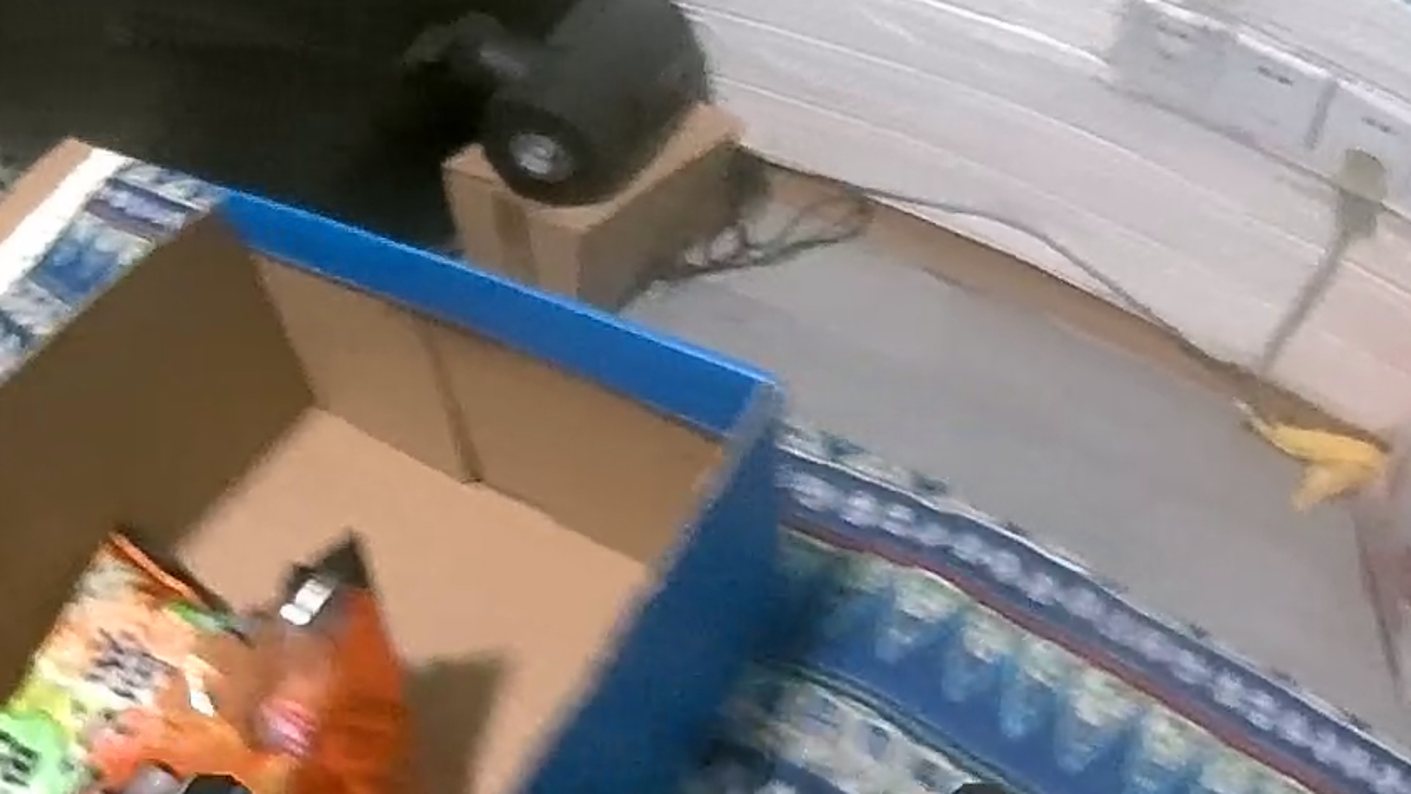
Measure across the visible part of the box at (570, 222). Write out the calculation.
Real size ≈ 27.6 cm
Edge pixels: (461, 243), (739, 191)
Apparent size = √((739 - 461)² + (243 - 191)²) = 283 px
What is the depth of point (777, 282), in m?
0.944
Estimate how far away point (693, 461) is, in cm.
28.4
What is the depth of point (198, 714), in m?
0.270
